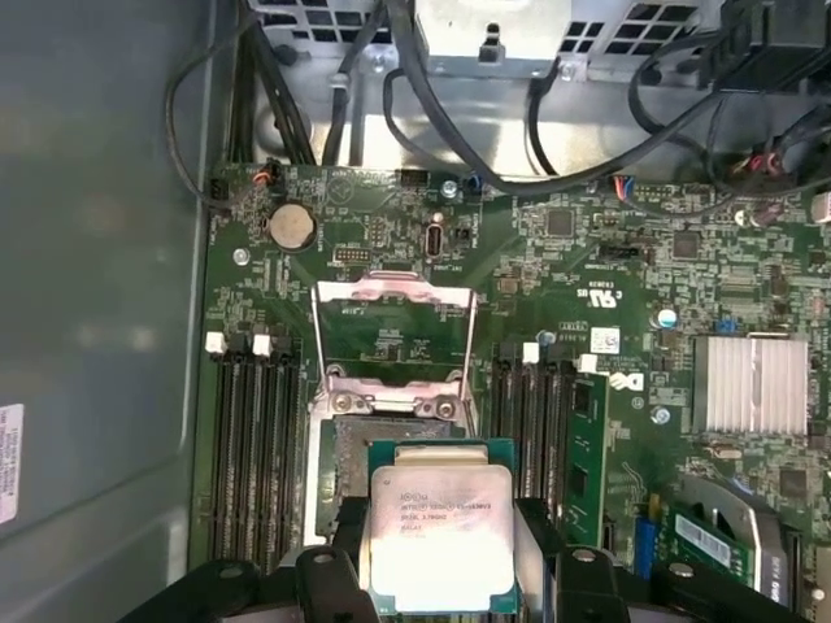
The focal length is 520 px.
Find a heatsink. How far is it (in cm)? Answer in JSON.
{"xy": [751, 379], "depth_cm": 22.2}
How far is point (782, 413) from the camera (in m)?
0.22
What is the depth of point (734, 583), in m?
0.10
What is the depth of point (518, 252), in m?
0.24
